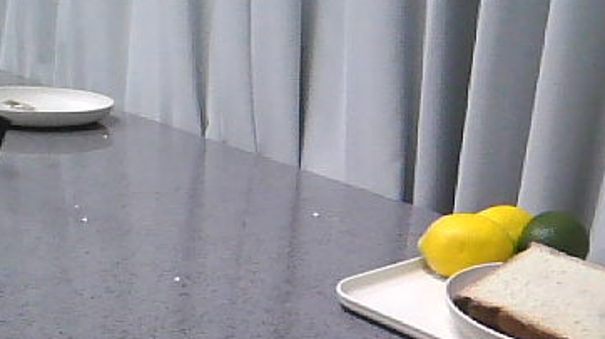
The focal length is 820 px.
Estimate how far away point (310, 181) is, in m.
1.104
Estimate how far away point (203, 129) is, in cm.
132.8
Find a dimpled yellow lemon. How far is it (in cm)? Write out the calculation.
Location: (460, 241)
Edge pixels: (421, 252), (503, 230)
Size in pixels = sqrt((503 - 421)^2 + (252 - 230)^2) = 85 px
Real size ≈ 8.0 cm
Depth = focal length * real size / size in pixels = 820 * 8.0 / 85 = 77.2 cm
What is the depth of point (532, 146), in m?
0.910
